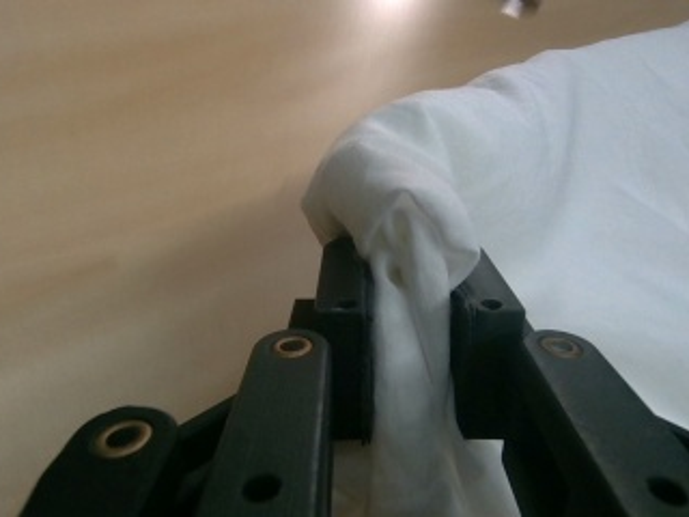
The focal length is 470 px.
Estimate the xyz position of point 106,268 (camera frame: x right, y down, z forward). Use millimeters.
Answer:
(-84, 3, 167)

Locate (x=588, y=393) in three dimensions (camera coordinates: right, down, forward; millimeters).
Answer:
(33, 18, 62)

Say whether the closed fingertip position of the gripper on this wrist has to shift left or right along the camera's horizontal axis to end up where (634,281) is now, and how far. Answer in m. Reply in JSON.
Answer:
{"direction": "right", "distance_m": 0.123}

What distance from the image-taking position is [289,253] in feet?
0.61

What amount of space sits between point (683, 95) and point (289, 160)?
273 millimetres

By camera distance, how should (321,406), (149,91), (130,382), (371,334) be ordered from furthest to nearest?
(149,91), (130,382), (371,334), (321,406)

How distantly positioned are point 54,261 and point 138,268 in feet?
0.09

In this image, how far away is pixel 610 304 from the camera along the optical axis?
203 millimetres

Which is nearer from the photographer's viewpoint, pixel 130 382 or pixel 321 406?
pixel 321 406

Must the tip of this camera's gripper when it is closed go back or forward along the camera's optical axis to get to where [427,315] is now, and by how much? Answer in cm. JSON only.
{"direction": "back", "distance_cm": 2.6}

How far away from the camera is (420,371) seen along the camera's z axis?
8.7 cm

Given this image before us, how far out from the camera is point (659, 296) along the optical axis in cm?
21.4

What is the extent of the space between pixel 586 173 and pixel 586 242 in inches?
1.73

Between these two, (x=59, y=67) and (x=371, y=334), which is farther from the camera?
(x=59, y=67)

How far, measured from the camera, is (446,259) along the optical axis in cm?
8.9

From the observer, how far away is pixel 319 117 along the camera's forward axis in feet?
0.75

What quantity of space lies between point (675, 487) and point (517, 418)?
2.8 cm

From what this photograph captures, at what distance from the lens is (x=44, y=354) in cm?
14.9

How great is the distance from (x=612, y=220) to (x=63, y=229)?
9.58 inches

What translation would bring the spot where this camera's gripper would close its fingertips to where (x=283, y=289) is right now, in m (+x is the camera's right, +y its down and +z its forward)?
(-0.036, 0.004, 0.065)

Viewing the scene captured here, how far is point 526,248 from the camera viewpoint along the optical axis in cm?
20.5

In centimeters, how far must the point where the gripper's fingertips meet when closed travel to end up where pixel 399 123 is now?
4.8

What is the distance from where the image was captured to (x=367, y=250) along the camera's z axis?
97 millimetres

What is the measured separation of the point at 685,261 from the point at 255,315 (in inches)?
8.40

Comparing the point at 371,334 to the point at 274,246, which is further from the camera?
the point at 274,246

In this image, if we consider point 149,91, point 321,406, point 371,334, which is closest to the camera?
point 321,406

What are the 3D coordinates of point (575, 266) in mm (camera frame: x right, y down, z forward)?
(106, 3, 210)
